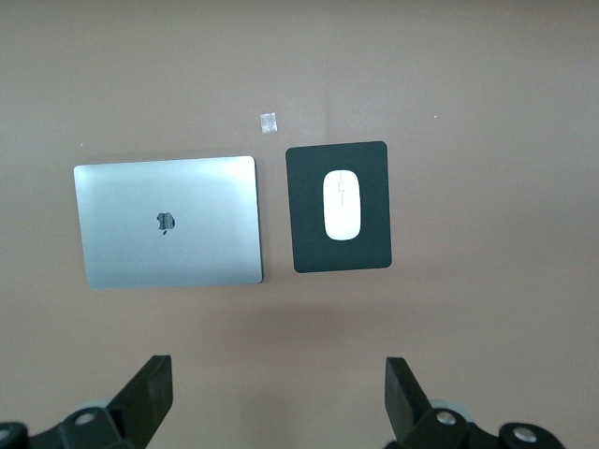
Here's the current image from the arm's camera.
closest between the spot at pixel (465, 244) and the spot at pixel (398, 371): the spot at pixel (398, 371)
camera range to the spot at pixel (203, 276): 61.2 cm
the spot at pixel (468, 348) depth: 61.7 cm
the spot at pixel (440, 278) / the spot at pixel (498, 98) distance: 30.0 cm
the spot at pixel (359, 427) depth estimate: 64.3 cm
